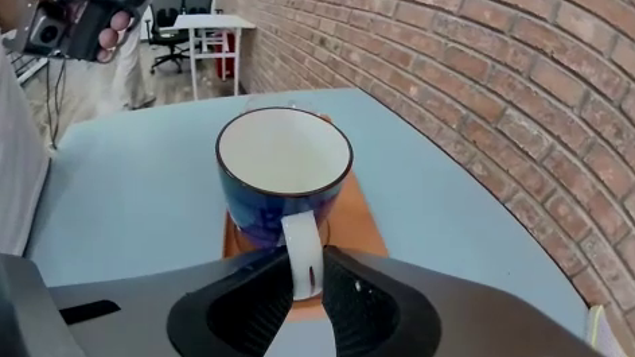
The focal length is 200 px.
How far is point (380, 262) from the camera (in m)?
0.088
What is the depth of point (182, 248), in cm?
19.7
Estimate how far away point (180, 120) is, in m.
0.373
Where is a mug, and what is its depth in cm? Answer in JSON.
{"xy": [269, 194], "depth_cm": 10.2}
